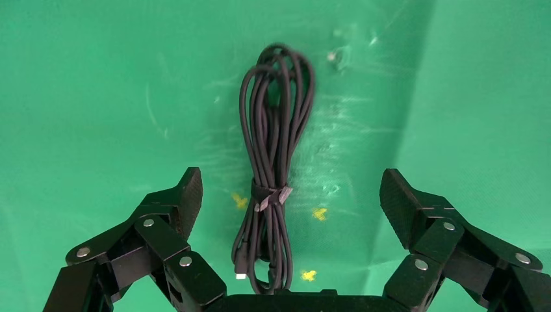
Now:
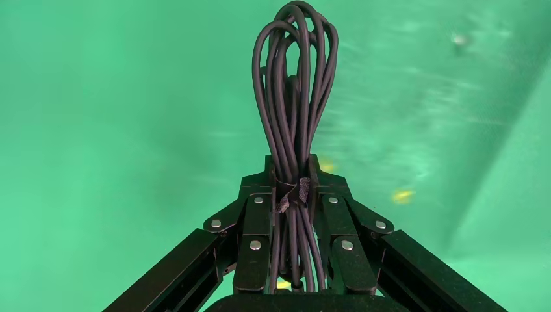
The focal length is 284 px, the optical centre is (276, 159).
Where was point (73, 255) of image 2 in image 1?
out of view
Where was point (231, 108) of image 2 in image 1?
[137, 163]
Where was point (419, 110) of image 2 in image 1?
[313, 131]
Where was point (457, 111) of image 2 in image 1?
[350, 125]
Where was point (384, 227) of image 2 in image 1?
on the gripper
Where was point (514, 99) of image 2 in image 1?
[399, 105]
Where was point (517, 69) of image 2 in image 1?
[395, 75]
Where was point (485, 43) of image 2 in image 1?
[358, 55]
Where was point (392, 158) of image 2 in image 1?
[301, 181]
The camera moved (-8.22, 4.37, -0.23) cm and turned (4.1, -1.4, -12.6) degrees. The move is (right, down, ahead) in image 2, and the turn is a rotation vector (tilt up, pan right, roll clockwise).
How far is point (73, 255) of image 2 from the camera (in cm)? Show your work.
Same point in image 1: out of view, so can't triangulate
Depth by eye: about 33.9 cm
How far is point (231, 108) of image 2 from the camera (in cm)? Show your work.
Same point in image 1: (137, 163)
Lens distortion: small
Corrected for the turn = (137, 163) rotated by (-4.1, 1.4, 12.6) degrees = (146, 154)
Disparity in x = 146 - 231 = -85 px
Pixels from centre = 146 - 276 = -130 px
Depth = (focal length * move right - pixels from centre * move ahead) / disparity = (284 * (-8.22) - (-130) * (-0.23)) / (-85) = (-2334.48 - 29.9) / (-85) = -2364.38 / (-85) = 27.8 cm
